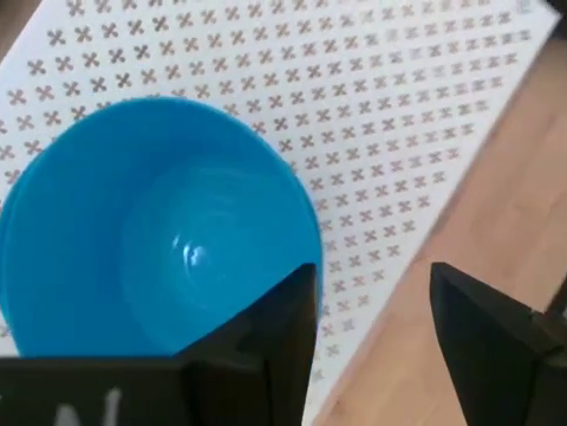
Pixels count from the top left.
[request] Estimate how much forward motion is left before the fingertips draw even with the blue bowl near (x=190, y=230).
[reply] 70 millimeters
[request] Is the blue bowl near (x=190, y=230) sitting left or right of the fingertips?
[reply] Left
